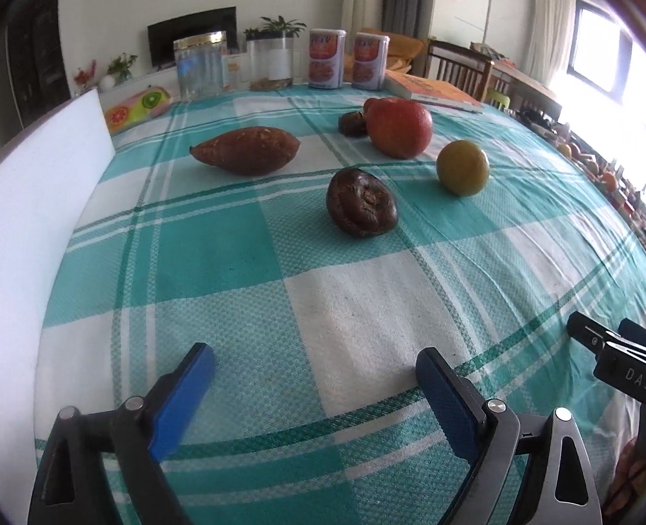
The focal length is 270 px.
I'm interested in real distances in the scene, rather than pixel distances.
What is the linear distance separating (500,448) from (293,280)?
120mm

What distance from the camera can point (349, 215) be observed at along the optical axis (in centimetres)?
14.8

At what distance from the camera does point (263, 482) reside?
0.252 feet

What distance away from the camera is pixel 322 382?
0.350ft

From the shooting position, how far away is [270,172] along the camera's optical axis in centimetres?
20.8

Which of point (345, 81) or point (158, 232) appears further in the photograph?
point (345, 81)

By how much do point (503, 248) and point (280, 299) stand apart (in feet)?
0.545

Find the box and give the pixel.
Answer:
[21, 230]

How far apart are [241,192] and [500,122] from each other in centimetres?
59.0

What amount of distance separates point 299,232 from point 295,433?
11.3 cm

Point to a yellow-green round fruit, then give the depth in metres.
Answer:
[463, 167], 0.186 metres

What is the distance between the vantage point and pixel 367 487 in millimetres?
77

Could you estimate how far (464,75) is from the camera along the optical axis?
1.519 m

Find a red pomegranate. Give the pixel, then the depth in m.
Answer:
[399,127], 0.210 m

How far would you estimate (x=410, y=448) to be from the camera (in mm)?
87

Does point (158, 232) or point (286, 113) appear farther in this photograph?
point (286, 113)

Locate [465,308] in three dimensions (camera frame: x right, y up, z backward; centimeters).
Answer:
(8.0, -2.5, -13.5)

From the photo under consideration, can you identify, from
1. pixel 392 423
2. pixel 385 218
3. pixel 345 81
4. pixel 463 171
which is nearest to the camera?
pixel 392 423

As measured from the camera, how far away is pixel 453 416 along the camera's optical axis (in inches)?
2.90

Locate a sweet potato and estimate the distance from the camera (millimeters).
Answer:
(246,150), 184 millimeters

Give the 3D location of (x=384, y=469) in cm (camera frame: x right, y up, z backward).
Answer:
(2.6, -8.2, -8.2)

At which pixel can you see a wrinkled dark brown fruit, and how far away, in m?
(361,203), 0.150 m

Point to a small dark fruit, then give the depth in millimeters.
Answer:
(352, 124), 259 millimeters
